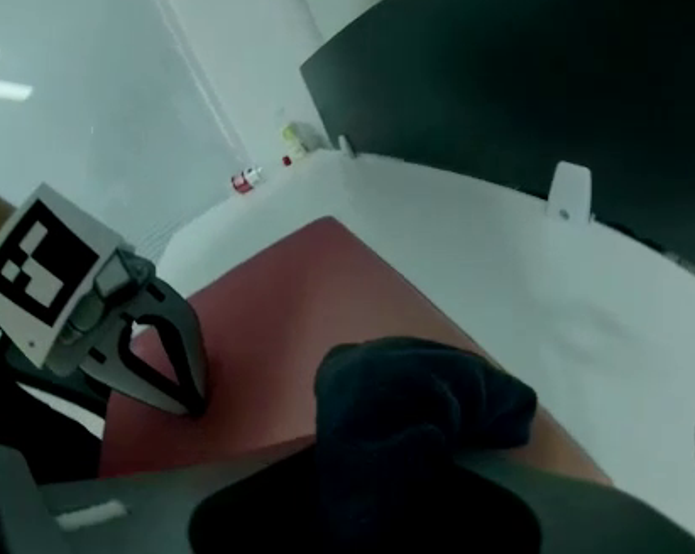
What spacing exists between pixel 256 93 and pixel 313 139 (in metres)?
0.24

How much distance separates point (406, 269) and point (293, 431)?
0.548 feet

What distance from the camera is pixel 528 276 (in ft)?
0.59

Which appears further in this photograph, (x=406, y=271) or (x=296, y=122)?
(x=296, y=122)

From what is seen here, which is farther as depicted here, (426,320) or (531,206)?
(531,206)

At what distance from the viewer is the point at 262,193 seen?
63.3 centimetres

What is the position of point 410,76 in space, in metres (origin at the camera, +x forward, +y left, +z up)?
(0.288, -0.074, 0.264)

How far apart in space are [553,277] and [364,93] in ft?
1.36

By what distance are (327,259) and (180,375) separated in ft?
0.61

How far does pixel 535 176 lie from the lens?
0.21 meters

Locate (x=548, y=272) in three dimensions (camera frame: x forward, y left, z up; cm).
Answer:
(17.5, -16.5, 0.8)

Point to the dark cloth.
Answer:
[411, 409]

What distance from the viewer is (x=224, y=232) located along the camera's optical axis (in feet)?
1.76

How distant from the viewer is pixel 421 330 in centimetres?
17.5

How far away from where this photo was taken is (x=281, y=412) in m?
0.17

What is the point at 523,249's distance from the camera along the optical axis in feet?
0.65

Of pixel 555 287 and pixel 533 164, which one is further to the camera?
pixel 533 164

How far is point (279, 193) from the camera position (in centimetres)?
56.5
